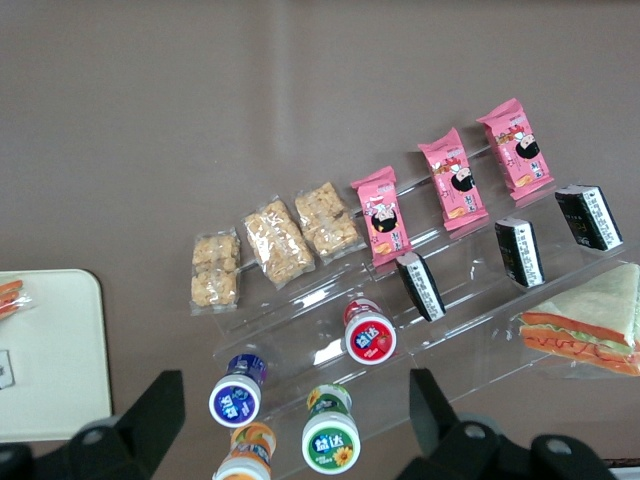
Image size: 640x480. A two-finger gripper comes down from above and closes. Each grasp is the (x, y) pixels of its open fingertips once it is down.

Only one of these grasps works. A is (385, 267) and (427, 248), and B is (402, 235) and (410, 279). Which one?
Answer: A

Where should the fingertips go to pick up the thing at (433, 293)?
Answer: [[398, 293], [437, 275]]

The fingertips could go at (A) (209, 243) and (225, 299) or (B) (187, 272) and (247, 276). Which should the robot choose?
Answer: B

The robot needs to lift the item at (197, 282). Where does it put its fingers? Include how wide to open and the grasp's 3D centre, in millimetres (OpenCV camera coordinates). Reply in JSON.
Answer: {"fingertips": [[188, 272], [246, 271]], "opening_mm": 84, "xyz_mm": [-154, 45, 555]}

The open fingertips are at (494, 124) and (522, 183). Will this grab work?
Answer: No

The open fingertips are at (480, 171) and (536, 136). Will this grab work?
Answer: Yes

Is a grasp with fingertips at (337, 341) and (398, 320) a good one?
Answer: Yes

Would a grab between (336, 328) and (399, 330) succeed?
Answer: Yes

